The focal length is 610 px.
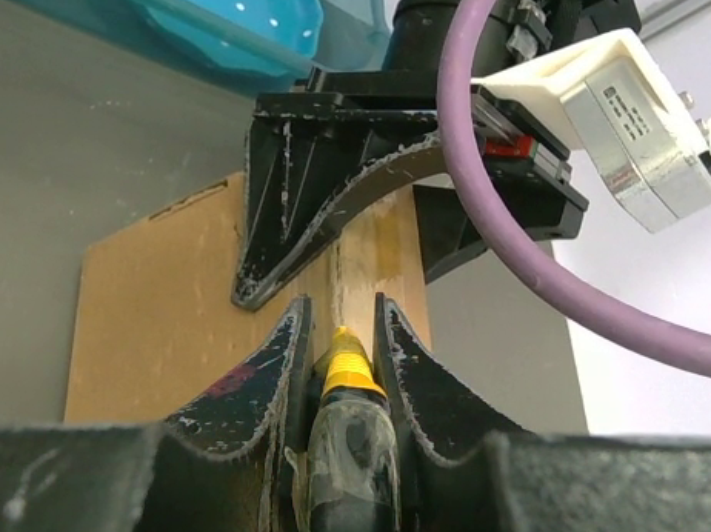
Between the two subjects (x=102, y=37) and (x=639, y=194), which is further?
(x=102, y=37)

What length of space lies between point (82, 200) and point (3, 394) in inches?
4.71

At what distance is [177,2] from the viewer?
0.349m

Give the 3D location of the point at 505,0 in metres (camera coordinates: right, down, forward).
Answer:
(0.057, -0.100, 0.221)

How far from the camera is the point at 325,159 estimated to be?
22.7 centimetres

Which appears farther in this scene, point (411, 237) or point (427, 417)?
point (411, 237)

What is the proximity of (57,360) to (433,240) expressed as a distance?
0.215m

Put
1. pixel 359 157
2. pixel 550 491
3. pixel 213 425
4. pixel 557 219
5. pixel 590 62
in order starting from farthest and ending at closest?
pixel 557 219 → pixel 359 157 → pixel 590 62 → pixel 213 425 → pixel 550 491

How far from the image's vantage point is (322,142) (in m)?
0.228

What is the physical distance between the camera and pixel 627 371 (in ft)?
2.205

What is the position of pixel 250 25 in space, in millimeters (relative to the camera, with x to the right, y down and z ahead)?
(-87, -200, 490)

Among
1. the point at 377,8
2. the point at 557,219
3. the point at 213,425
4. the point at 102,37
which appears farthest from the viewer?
the point at 377,8

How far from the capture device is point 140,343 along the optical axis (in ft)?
0.963

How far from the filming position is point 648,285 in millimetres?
672

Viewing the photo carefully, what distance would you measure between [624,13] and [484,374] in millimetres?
376

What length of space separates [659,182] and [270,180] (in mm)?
142

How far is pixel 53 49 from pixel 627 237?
24.17 inches

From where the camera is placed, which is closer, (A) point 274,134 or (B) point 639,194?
(B) point 639,194

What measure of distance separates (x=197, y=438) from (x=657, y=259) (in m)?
0.724

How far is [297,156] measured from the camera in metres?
0.232

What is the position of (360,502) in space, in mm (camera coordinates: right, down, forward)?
(1, 31, 82)

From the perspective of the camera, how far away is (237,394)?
0.094 m

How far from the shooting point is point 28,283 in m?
0.331
